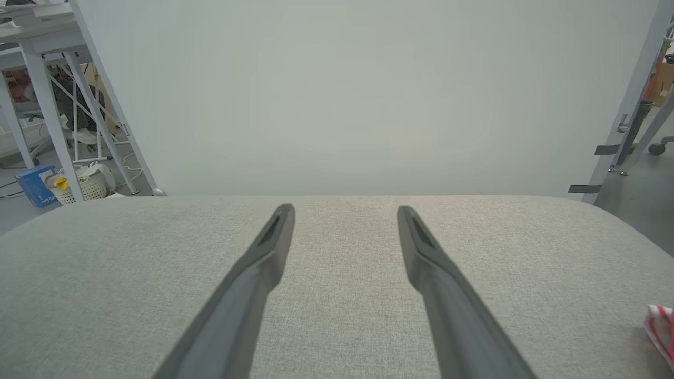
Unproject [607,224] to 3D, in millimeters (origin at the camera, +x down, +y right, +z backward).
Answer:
(48, 367, -332)

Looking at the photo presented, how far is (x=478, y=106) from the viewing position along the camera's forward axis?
46.1 cm

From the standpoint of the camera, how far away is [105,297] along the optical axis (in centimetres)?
27.5

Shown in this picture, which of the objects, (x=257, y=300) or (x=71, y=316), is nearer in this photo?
(x=257, y=300)

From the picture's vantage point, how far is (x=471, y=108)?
46.5 centimetres

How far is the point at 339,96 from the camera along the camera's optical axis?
0.498m

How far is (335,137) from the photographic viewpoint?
0.536 metres

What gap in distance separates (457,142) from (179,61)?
592mm

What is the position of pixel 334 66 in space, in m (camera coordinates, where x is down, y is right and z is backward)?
(-0.225, -0.001, -0.475)

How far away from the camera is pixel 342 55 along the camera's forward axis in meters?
0.464

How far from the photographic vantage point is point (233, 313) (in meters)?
0.064

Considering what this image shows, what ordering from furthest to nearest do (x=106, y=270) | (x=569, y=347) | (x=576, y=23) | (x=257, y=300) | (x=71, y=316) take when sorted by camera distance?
(x=576, y=23)
(x=106, y=270)
(x=71, y=316)
(x=569, y=347)
(x=257, y=300)

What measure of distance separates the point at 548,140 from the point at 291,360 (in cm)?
56.0

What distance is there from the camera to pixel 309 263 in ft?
0.959

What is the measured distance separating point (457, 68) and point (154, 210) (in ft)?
1.884

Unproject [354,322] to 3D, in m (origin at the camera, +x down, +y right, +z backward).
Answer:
(0.118, 0.017, -0.228)

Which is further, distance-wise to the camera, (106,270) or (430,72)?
(430,72)

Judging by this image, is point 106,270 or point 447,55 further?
point 447,55

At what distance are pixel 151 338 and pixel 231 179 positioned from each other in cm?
44.8

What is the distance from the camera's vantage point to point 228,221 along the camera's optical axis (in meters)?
0.387

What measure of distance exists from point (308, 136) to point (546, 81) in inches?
17.21

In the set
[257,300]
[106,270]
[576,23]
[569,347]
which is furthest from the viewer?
[576,23]

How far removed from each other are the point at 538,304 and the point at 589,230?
0.174m
